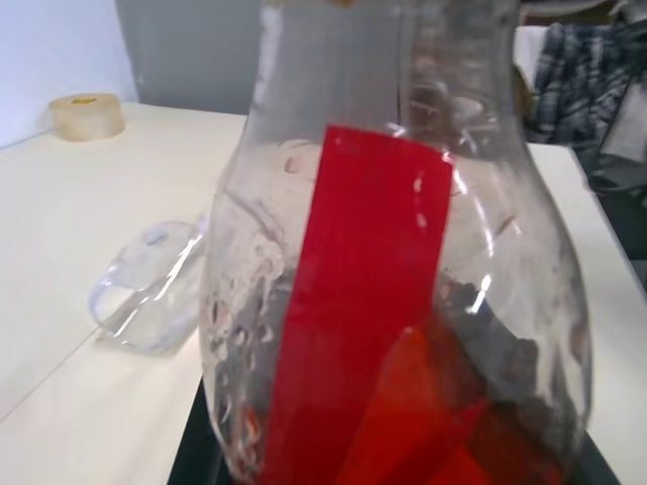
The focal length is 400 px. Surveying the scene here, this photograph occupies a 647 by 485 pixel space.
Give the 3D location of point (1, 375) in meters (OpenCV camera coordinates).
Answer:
(-0.215, 0.088, 0.262)

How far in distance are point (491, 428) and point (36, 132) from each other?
823mm

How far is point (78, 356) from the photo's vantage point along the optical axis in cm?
27.6

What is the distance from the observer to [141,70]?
2.704 ft

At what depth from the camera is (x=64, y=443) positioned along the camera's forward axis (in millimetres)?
225

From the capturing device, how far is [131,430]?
232 mm

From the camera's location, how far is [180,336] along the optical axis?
292mm

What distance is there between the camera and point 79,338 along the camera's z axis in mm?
288

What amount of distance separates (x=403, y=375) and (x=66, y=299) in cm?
34.3

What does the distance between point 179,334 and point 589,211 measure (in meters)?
0.455

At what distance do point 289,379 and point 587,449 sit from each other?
0.054 meters

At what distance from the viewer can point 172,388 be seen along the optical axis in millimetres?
256

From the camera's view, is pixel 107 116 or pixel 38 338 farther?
pixel 107 116

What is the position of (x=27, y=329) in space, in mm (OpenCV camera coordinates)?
(-222, 64, 295)

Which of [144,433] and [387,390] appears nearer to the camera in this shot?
[387,390]

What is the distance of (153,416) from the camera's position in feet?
0.784

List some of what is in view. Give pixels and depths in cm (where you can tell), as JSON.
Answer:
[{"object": "red drink", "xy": [454, 444], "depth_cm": 5.8}, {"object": "wine glass", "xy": [148, 288]}]
